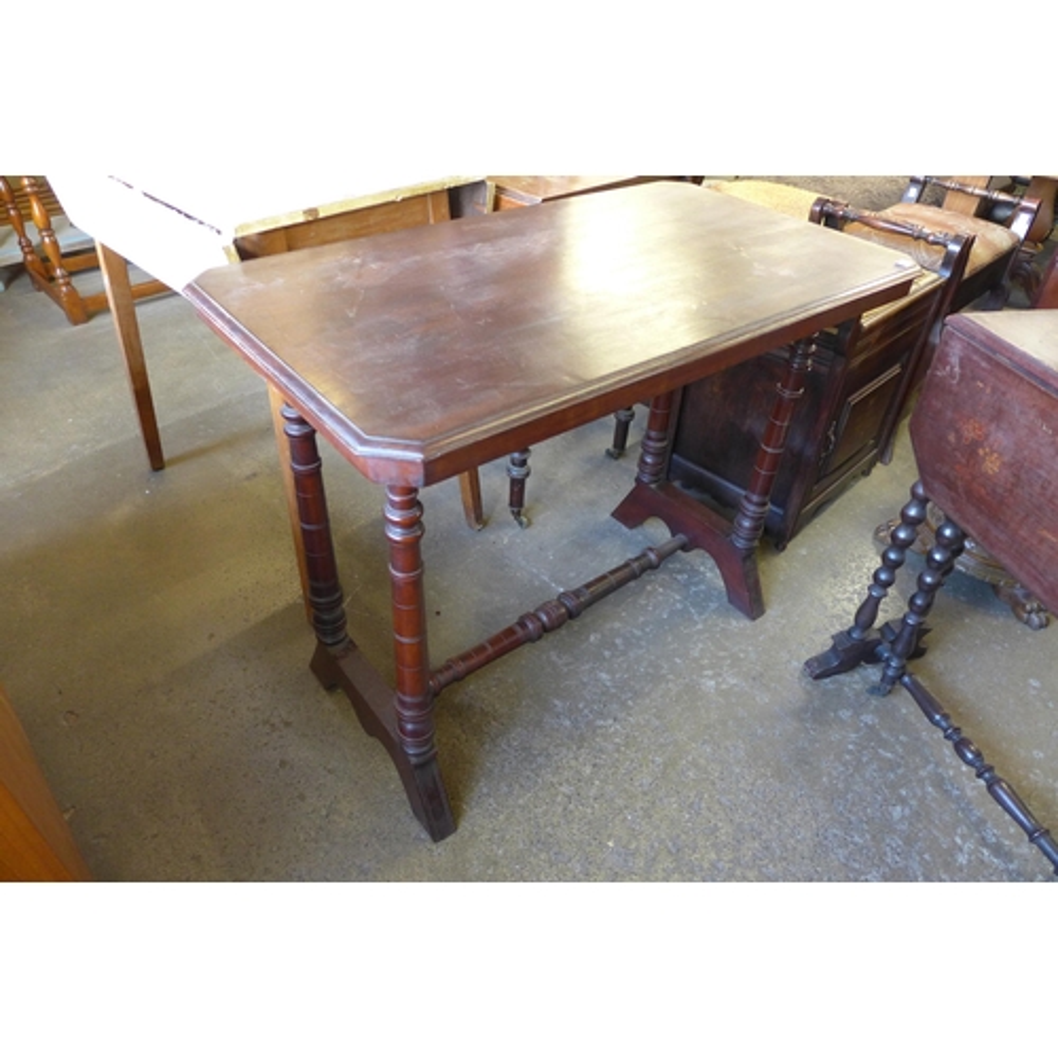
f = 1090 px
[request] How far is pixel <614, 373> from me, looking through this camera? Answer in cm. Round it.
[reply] 118 cm
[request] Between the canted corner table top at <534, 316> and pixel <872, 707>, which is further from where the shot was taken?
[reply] pixel <872, 707>
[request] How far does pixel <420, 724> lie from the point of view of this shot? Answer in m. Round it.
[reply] 1.43 m
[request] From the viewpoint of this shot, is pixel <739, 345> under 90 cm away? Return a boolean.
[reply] false
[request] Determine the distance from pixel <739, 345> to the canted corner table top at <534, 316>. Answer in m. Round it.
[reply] 0.24 m
